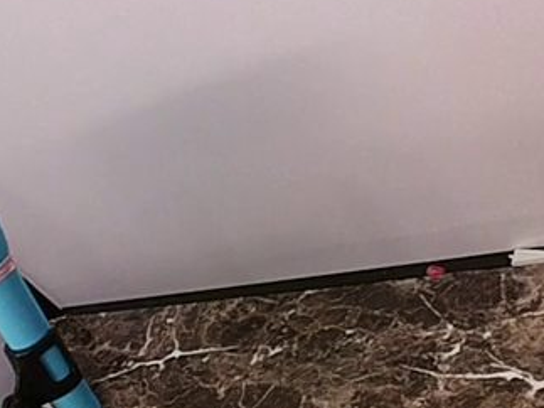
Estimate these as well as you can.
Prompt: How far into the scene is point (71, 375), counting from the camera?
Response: 378 mm

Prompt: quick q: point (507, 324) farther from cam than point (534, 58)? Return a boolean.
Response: True

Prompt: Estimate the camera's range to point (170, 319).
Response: 812 mm

